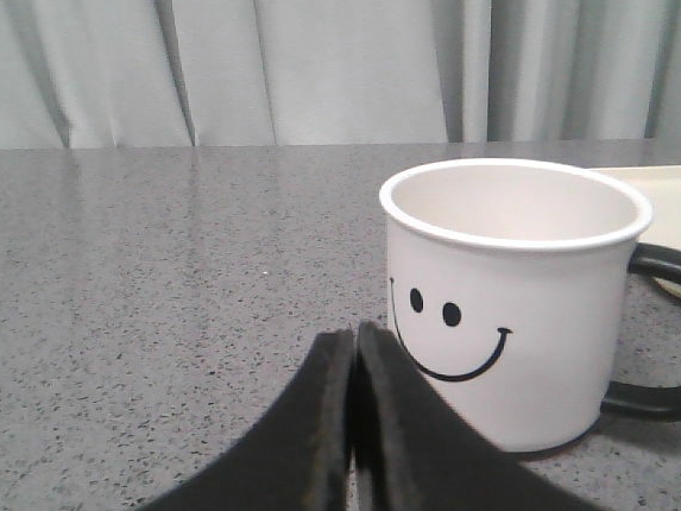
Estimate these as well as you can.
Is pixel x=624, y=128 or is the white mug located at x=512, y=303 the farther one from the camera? Pixel x=624, y=128 sits farther back.
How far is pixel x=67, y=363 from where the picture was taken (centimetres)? The depth is 27.6cm.
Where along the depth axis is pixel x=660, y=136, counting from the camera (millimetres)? Somewhere near 657mm.
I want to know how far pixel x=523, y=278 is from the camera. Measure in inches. The depth is 6.9in.
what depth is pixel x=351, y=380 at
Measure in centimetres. 10.9cm or so.
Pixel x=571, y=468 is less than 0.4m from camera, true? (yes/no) Yes
